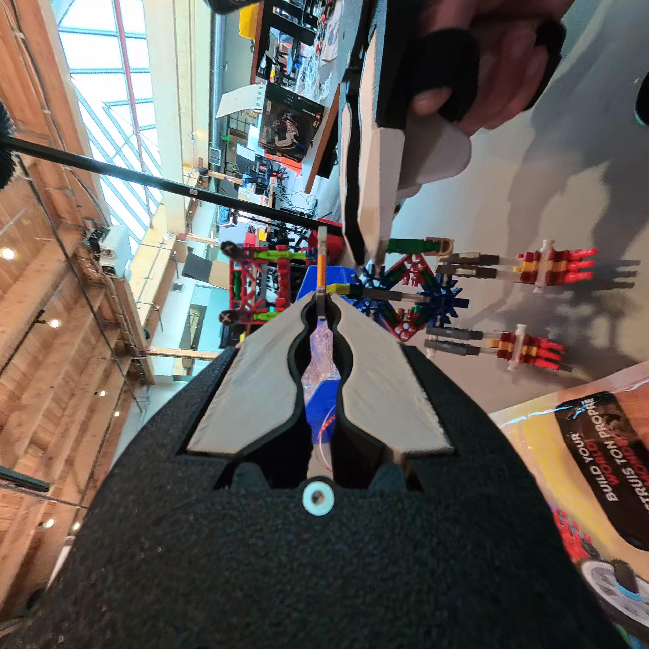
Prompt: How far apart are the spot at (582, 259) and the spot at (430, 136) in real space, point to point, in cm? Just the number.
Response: 11.3

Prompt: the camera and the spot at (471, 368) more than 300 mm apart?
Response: no

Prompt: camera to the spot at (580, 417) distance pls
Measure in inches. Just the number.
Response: 6.1

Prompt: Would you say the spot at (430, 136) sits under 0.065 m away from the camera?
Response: no

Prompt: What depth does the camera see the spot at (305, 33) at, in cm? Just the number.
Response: 182.2

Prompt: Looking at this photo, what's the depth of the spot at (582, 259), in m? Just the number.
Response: 0.158

